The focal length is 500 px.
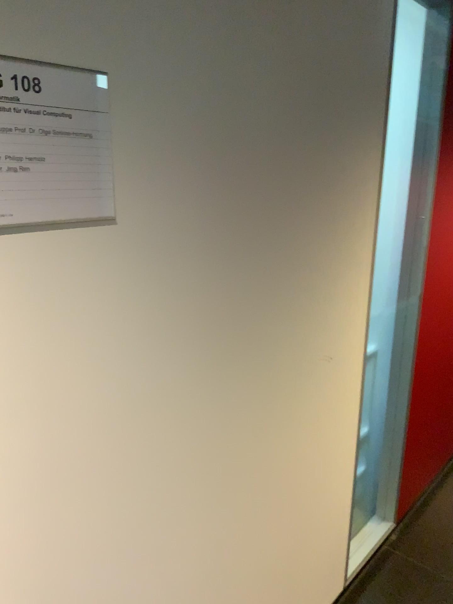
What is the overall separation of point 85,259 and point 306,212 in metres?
0.64

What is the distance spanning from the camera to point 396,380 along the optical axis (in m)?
2.08

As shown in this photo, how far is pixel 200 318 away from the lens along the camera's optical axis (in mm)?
1007

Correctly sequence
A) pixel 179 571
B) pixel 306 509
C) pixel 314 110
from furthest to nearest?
pixel 306 509, pixel 314 110, pixel 179 571

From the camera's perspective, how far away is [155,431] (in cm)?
96

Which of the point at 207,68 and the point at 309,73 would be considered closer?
the point at 207,68

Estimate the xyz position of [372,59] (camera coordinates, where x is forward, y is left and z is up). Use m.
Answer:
(1.32, -0.39, 0.62)

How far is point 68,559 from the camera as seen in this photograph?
852mm

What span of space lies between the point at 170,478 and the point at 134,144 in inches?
25.6

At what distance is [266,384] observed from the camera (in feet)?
4.01

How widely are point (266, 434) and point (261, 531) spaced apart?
11.2 inches

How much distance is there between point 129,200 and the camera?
2.69 feet

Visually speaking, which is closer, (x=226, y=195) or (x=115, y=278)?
(x=115, y=278)

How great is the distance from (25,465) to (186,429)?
1.14 feet

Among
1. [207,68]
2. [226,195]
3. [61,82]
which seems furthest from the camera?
[226,195]

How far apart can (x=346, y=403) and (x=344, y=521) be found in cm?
46

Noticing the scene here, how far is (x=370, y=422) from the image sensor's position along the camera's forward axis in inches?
83.3

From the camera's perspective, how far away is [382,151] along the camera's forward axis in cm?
149

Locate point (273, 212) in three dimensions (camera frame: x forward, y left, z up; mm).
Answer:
(1130, -108, 187)

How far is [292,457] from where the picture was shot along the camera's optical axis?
4.55 feet

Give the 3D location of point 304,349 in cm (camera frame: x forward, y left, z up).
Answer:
(133, -21, -14)

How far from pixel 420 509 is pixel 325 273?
1.66m

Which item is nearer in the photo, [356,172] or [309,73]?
[309,73]
